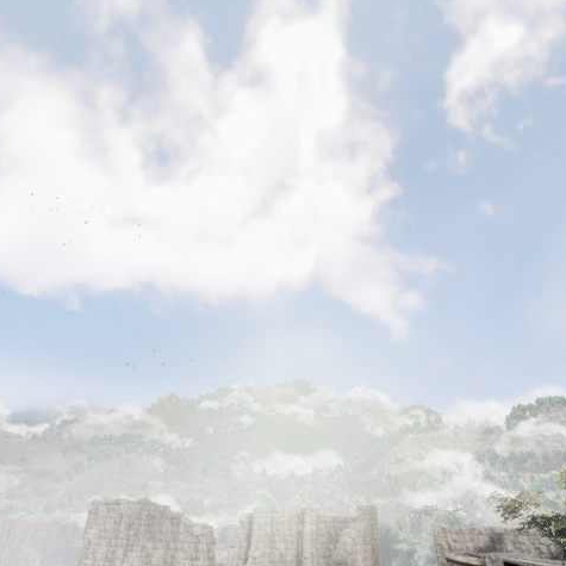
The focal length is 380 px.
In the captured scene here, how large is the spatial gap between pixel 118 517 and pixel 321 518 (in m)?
16.0

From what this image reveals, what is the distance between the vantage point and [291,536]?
96.6 ft

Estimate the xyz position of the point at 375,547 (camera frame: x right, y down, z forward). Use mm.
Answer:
(6886, 20336, 26266)

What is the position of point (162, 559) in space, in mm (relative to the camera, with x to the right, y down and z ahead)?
(-8287, 19539, 23788)

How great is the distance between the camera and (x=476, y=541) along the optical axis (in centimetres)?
2061

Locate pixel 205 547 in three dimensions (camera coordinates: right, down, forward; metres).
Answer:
(-5.24, 18.36, 23.48)

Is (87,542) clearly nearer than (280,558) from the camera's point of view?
Yes

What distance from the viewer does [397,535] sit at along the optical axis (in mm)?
60058

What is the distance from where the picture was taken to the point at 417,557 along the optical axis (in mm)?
54895

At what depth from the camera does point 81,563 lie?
26.1m

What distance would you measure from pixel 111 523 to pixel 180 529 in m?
6.90

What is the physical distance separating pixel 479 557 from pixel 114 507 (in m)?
26.4

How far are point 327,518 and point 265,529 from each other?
5.70 meters

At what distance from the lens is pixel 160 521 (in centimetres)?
2540

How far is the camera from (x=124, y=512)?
2708 centimetres

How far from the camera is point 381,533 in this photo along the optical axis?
199 feet

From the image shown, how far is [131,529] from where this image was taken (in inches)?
1008

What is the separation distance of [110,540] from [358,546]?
1843 centimetres

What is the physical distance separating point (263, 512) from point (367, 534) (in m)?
9.34
